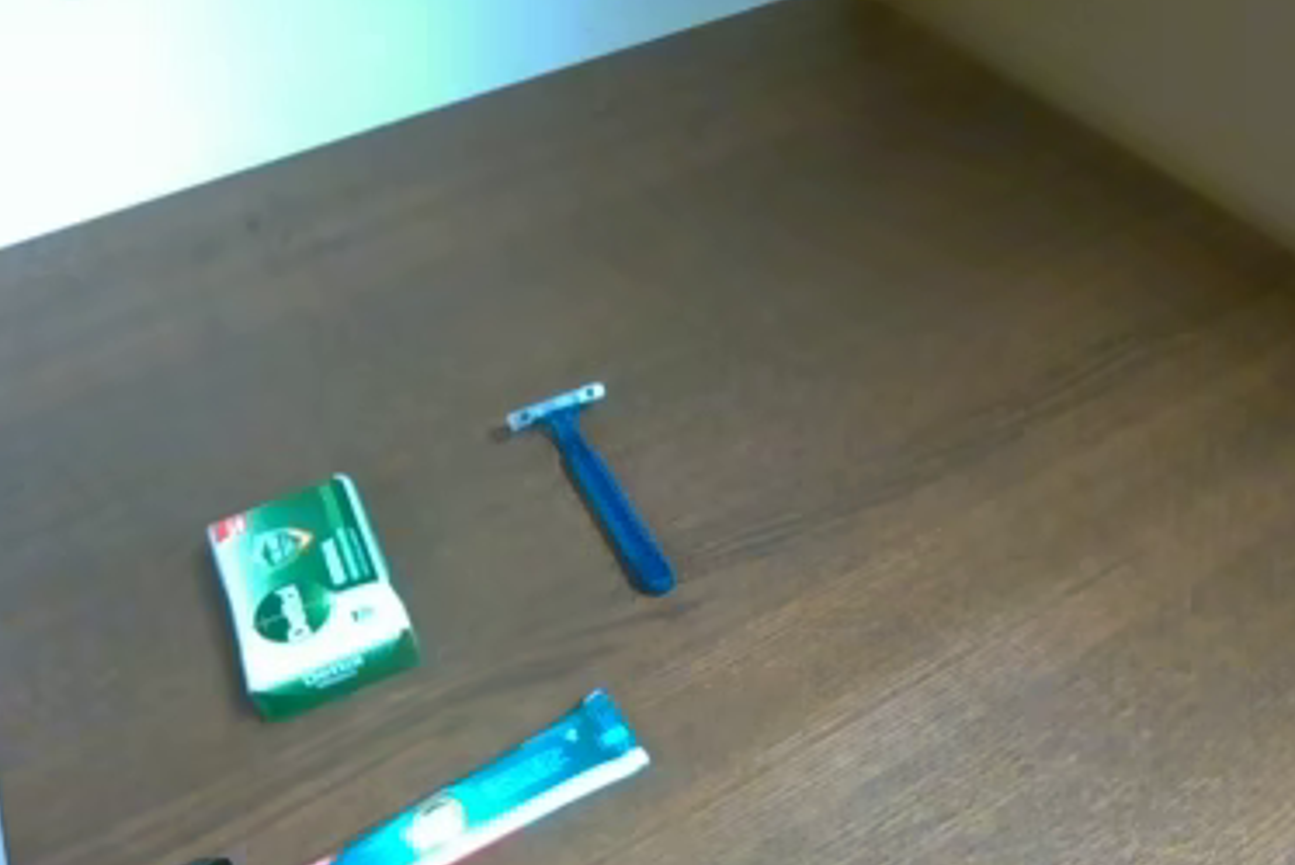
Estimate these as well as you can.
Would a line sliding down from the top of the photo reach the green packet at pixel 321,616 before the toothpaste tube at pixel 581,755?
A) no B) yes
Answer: B
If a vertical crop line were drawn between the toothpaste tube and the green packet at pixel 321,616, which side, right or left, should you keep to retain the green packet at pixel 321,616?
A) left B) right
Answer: A
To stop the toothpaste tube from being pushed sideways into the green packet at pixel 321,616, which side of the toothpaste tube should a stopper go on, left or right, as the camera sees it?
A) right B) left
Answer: B
